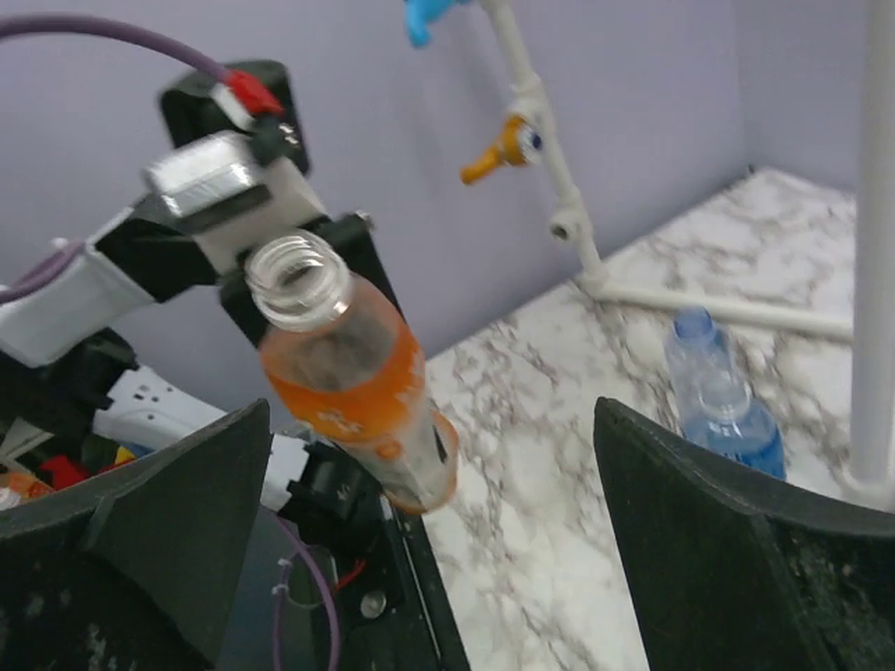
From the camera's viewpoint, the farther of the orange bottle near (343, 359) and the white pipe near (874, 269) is the white pipe.
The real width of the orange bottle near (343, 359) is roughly 0.054 m.
